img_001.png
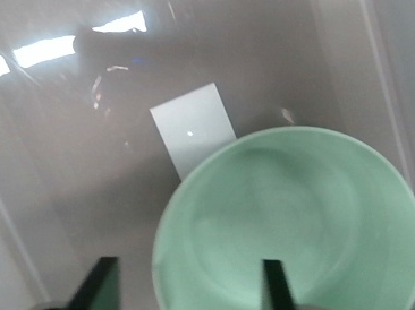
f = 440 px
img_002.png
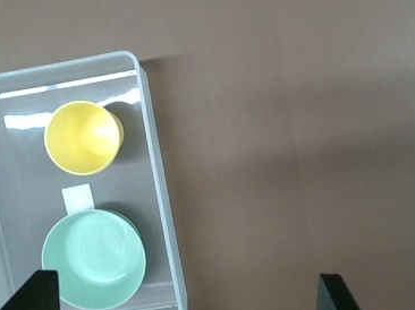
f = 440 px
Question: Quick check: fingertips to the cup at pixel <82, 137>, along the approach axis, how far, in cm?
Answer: The fingertips would draw level with the cup at pixel <82, 137> after a forward move of 35.5 cm.

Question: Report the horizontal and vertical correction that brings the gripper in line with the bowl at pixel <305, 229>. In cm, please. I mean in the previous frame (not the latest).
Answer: Getting the TCP in line with the bowl at pixel <305, 229> takes 5.8 cm to the right and 0.2 cm up.

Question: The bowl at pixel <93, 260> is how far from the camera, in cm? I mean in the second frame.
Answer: The camera is separated from the bowl at pixel <93, 260> by 54.3 cm.

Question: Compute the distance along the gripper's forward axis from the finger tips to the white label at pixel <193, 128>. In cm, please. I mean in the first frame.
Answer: Looking down the gripper's axis, the fingertips are behind the white label at pixel <193, 128> by 6.6 cm.

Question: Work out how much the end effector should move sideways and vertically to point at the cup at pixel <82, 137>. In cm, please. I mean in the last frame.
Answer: Aligning the claw with the cup at pixel <82, 137> in the end effector's frame takes 15.0 cm to the left and 2.4 cm up.

